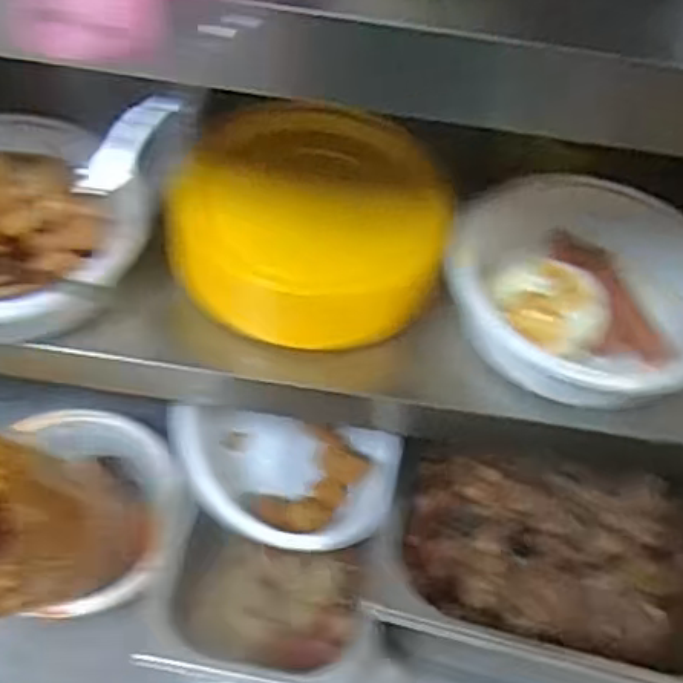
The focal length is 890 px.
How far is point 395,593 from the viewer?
0.594 m

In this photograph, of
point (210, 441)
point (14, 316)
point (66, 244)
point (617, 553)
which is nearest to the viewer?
point (14, 316)

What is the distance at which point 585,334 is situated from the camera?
57.3cm

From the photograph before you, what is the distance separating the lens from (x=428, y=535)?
0.737 meters

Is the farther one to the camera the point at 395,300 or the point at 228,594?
the point at 228,594

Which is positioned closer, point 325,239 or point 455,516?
point 325,239

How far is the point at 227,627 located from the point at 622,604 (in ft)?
1.012

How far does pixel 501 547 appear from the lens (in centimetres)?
73.9

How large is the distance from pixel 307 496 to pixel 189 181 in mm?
257

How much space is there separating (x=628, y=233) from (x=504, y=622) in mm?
305

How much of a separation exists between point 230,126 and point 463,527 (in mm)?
378

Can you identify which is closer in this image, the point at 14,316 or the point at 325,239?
the point at 14,316

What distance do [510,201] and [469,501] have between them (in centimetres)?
25.8

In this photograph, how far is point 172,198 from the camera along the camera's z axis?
0.560 m

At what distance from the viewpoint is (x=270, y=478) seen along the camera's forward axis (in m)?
0.684

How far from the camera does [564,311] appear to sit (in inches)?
22.70

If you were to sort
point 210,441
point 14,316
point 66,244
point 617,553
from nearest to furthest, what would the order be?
point 14,316 → point 66,244 → point 210,441 → point 617,553

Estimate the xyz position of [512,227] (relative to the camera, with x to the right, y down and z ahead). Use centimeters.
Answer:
(12.3, -8.2, 65.9)

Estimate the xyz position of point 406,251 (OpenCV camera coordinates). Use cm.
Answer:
(4.0, -5.5, 56.4)

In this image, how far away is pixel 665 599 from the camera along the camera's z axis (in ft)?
2.319

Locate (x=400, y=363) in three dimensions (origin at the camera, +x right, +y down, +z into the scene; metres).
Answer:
(0.038, 0.015, 0.584)

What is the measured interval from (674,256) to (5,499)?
19.17 inches

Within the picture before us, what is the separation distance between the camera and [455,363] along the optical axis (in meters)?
0.572
